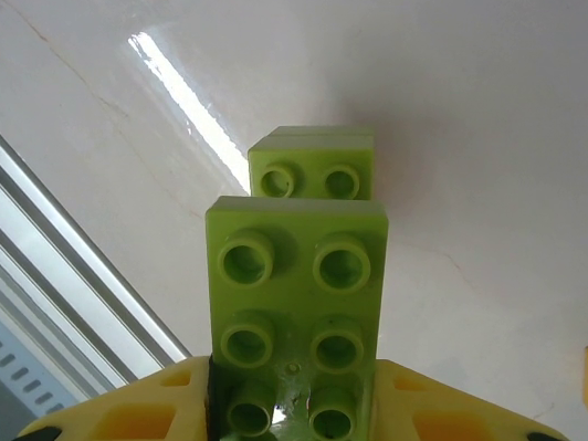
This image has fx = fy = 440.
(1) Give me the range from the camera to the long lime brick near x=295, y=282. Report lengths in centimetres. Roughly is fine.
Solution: Roughly 8cm.
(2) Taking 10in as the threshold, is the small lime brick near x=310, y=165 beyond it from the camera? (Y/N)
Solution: N
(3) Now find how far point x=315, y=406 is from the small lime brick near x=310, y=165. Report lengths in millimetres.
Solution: About 56mm apart.
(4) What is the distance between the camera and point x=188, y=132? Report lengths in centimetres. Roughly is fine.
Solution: Looks like 19cm.
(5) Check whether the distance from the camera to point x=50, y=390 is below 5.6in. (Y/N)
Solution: N
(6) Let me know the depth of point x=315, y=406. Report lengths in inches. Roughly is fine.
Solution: 3in, roughly.
